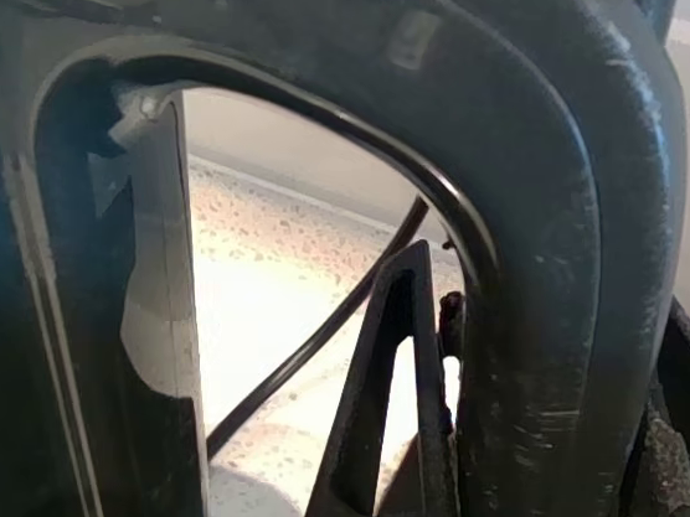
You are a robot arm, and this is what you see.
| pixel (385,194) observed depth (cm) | 36.9 |
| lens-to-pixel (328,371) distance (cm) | 31.4 |
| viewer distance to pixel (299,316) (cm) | 33.1 |
